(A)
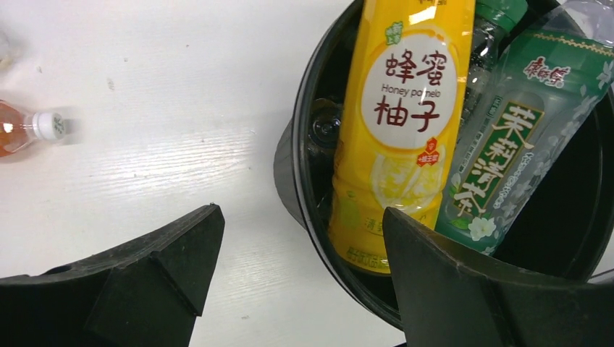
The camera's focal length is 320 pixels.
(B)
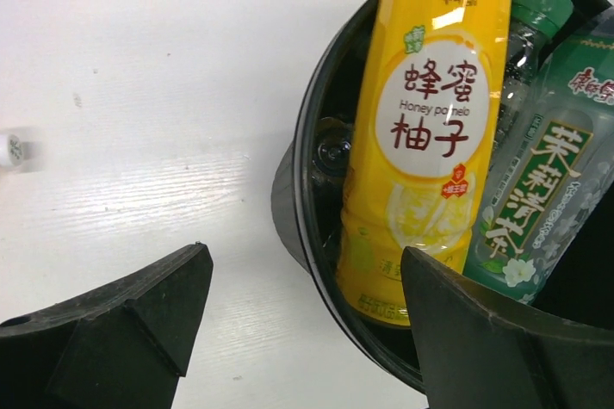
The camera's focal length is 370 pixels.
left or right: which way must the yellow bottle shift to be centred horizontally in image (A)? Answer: Left
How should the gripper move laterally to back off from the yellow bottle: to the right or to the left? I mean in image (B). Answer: Left
